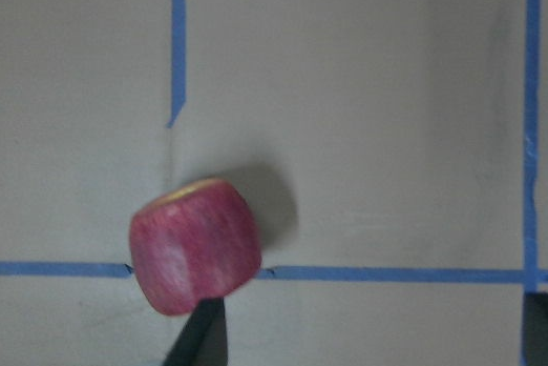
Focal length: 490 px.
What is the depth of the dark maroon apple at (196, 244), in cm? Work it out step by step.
Real size ≈ 7.2 cm
Edges: (136, 272), (252, 219)
Size in the image = √((252 − 136)² + (272 − 219)²) = 128 px
Distance from the camera = focal length × real size / size in the image = 490 × 7.2 / 128 = 27.6 cm
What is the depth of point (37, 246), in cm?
34.0
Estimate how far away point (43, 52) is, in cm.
33.5
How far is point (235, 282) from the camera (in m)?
0.284
